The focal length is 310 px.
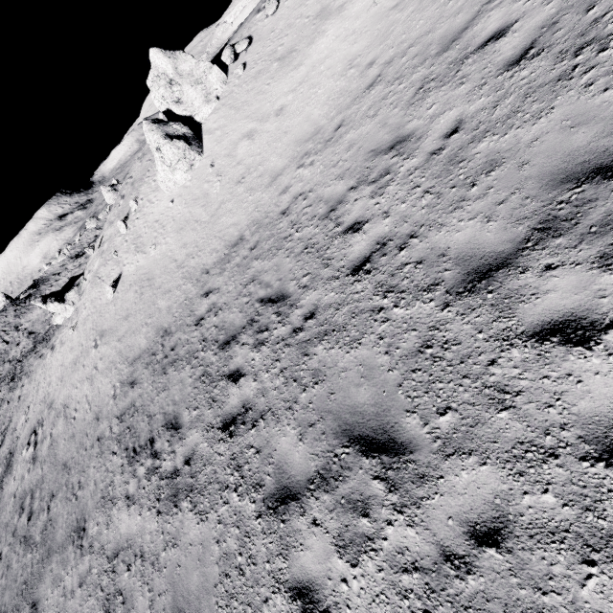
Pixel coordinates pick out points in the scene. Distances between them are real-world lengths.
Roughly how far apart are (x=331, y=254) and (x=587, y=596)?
5543mm

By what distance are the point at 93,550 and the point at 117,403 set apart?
14.2ft

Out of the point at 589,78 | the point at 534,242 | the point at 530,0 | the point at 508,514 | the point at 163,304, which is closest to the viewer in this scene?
the point at 508,514

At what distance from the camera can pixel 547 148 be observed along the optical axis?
3943 millimetres

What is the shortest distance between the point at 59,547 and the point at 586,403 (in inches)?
491

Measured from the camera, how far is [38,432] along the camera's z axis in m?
14.3

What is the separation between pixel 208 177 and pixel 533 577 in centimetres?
1499

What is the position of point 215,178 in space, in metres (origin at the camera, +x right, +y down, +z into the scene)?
(-3.87, -5.47, 13.12)

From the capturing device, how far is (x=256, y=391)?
6.16m

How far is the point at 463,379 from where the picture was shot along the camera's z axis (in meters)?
3.51

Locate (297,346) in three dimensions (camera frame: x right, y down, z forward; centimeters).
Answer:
(-18, 77, 593)

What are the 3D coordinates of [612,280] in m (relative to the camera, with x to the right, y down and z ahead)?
(2.89, -0.25, 2.89)

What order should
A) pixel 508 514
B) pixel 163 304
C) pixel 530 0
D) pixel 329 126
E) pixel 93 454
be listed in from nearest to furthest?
pixel 508 514
pixel 530 0
pixel 329 126
pixel 93 454
pixel 163 304

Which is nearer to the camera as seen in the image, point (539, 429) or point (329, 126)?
point (539, 429)

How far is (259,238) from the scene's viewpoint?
932cm

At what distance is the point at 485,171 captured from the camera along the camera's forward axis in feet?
14.9

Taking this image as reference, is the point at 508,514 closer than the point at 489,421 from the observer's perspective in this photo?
Yes

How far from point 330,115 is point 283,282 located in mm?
5740

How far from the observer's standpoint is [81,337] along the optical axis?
16594mm

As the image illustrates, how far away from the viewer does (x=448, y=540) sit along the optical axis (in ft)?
9.61

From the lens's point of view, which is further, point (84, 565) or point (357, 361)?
point (84, 565)

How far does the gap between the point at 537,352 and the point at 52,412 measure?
18.7m

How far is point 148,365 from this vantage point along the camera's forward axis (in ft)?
34.3
